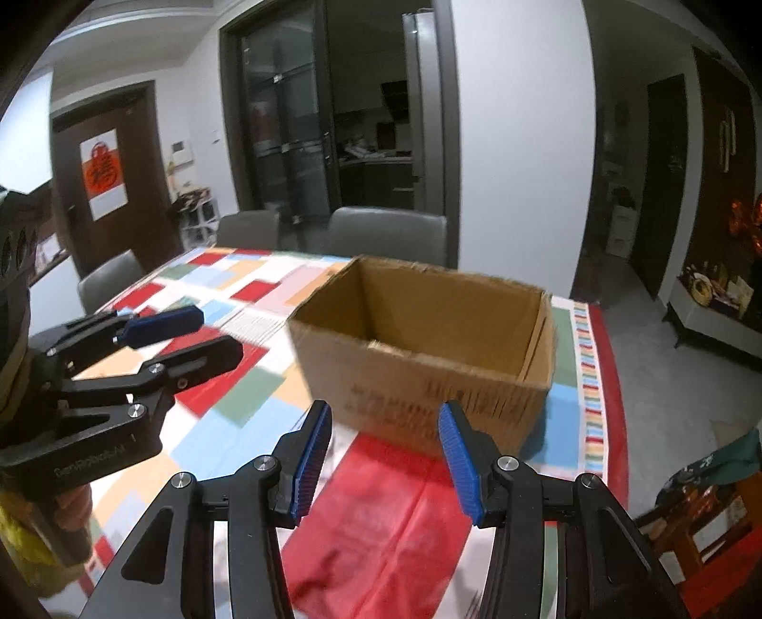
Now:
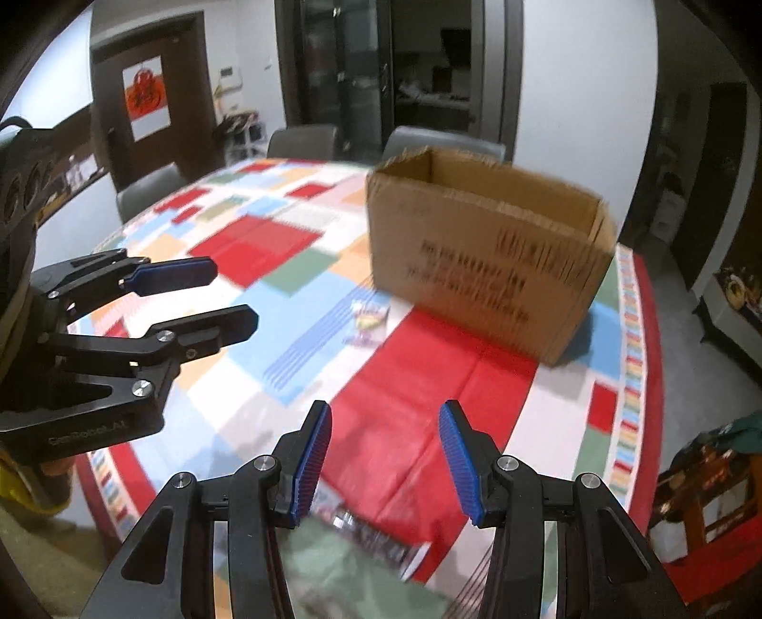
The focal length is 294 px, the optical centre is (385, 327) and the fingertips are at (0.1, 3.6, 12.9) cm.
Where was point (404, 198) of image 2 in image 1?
[325, 347]
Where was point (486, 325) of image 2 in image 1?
[429, 448]
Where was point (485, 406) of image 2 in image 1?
[436, 526]
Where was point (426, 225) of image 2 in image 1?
[352, 371]
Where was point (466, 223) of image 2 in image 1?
[390, 372]
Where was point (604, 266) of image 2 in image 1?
[539, 399]
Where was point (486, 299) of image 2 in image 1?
[423, 432]
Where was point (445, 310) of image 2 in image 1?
[387, 436]
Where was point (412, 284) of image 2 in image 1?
[351, 416]
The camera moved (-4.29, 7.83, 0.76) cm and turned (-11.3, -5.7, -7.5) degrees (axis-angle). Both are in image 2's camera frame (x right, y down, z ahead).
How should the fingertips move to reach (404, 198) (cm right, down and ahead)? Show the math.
In image 1: (325, 347)
Lens distortion: too large to triangulate
Depth by eye ≈ 24.8 cm
Right of the camera ≈ 1.7 cm
Down from the camera ≈ -11.7 cm
From the fingertips = (right, down, depth) − fingertips = (1.7, -11.7, 24.8) − (0.1, 3.6, 12.9) = (1.6, -15.3, 11.9) cm
Would closing now pinch that exact spot? no
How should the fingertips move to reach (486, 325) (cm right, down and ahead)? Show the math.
In image 1: (429, 448)
Lens distortion: too large to triangulate
Depth by eye ≈ 29.4 cm
Right of the camera ≈ 10.5 cm
Down from the camera ≈ -0.2 cm
From the fingertips = (right, down, depth) − fingertips = (10.5, -0.2, 29.4) − (0.1, 3.6, 12.9) = (10.4, -3.8, 16.5) cm
Would closing now pinch that exact spot? no
